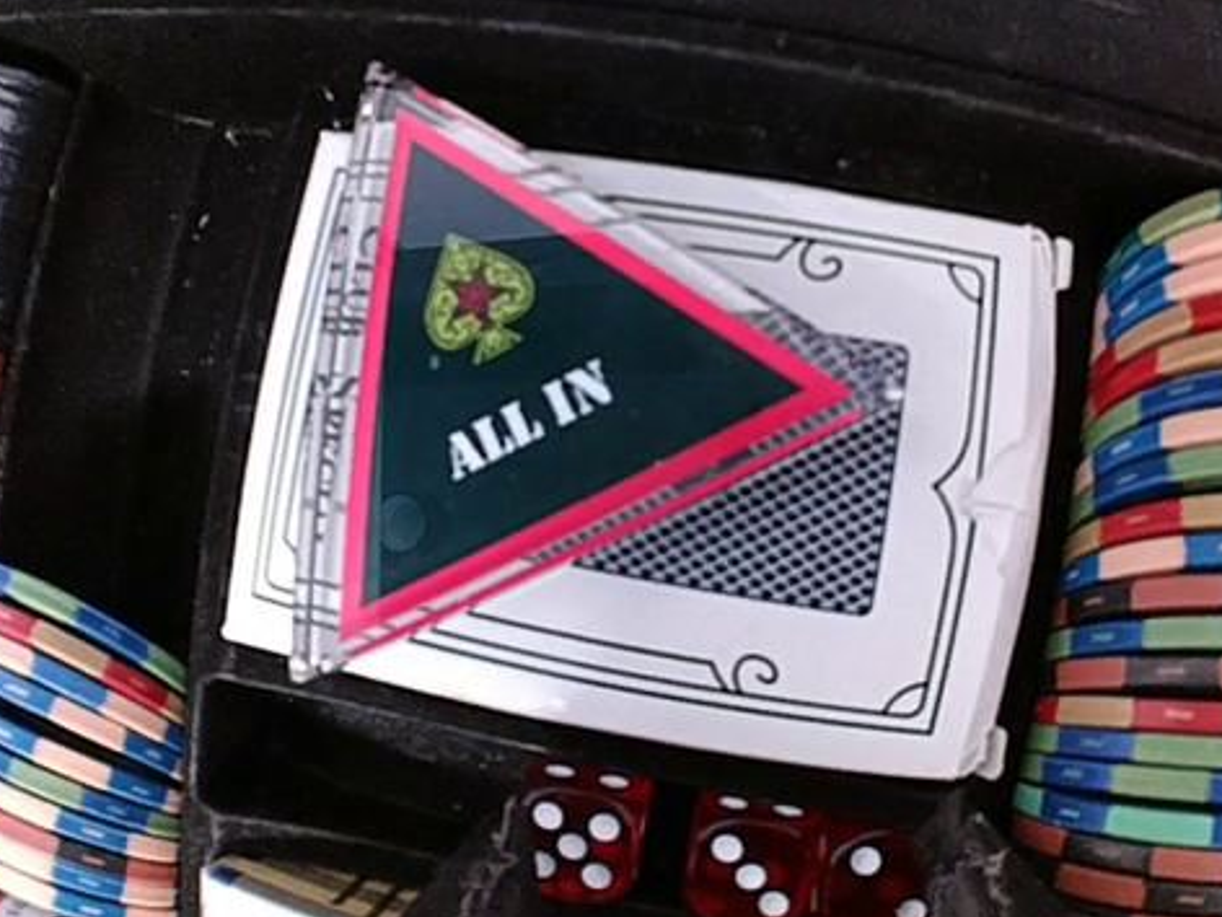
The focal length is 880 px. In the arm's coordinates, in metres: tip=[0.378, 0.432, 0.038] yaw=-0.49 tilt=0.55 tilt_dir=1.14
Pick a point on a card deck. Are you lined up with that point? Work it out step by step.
Card deck: pixel (889, 547)
Going straight down, the gripper lands at: (734, 844)
Gap right in the picture ≈ 0.017 m
Gap up in the picture ≈ 0.036 m
Picture right, in the arm's axes = (cos(yaw), sin(yaw)) = (cos(-0.49), sin(-0.49)) = (0.882, -0.471)
Picture up, in the arm's axes = (-sin(yaw), cos(yaw)) = (0.471, 0.882)
Move = gap right × picture right + gap up × picture up = 0.017 × (0.882, -0.471) + 0.036 × (0.471, 0.882) = (0.032, 0.024) m
Target = tip + move = (0.378, 0.432) + (0.032, 0.024) = (0.410, 0.456) m
Distance to move = √(0.032² + 0.024²) = 0.040 m
Lined up (within 0.02 m)? 0.040 ≥ 0.02, so no
